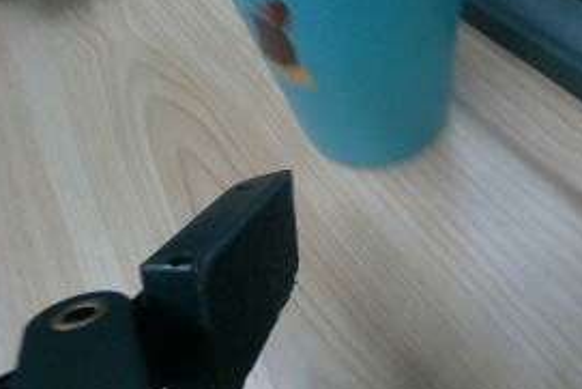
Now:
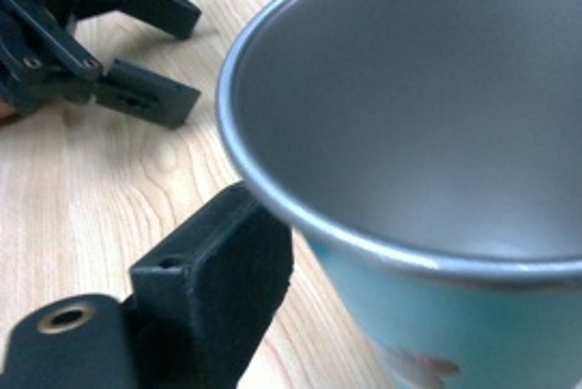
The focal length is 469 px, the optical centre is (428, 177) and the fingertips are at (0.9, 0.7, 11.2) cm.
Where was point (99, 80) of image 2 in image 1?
out of view
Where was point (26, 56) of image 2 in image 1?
out of view
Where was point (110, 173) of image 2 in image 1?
[44, 19]
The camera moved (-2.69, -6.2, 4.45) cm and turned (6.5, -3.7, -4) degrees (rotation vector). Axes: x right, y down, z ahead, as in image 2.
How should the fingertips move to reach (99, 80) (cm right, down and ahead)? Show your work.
Match in image 1: out of view, so can't triangulate
Depth ≈ 20.5 cm
Right of the camera = (x - centre x) × depth / focal length = (99 - 428) × 20.5 / 469 = -14.4 cm
Down from the camera = (y - centre y) × depth / focal length = (80 - 177) × 20.5 / 469 = -4.2 cm
Offset = (right, down, depth) - fingertips = (-14.4, -4.2, 20.5) - (0.9, 0.7, 11.2) = (-15.3, -4.9, 9.3) cm
Between the fingers? no
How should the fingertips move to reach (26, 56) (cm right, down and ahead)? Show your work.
Match in image 1: out of view, so can't triangulate
Depth ≈ 18.3 cm
Right of the camera ≈ -15.9 cm
Down from the camera ≈ -4.8 cm
Offset = (right, down, depth) - fingertips = (-15.9, -4.8, 18.3) - (0.9, 0.7, 11.2) = (-16.8, -5.5, 7.1) cm
Between the fingers? no
